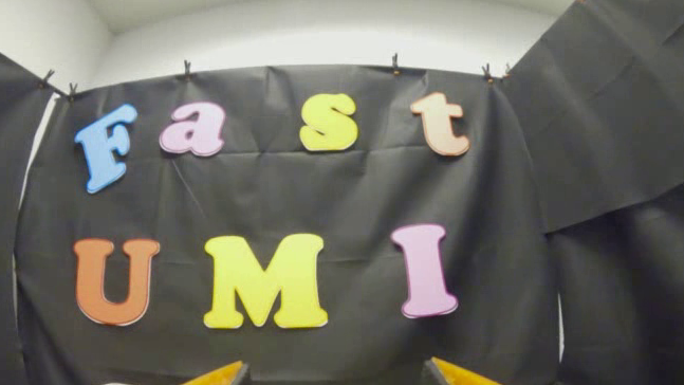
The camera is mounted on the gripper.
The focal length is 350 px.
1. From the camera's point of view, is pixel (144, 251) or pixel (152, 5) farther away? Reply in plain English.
Pixel (152, 5) is further away.
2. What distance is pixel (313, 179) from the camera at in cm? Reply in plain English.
Estimated at 115.3 centimetres.
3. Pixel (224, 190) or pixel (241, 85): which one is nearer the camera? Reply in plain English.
Pixel (224, 190) is closer.
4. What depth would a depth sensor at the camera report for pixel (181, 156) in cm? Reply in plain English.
112.0 centimetres.
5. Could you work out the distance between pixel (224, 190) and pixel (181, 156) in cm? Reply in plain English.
Roughly 23.5 centimetres in a straight line.
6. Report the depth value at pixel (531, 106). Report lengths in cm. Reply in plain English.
It's about 114.9 centimetres away.
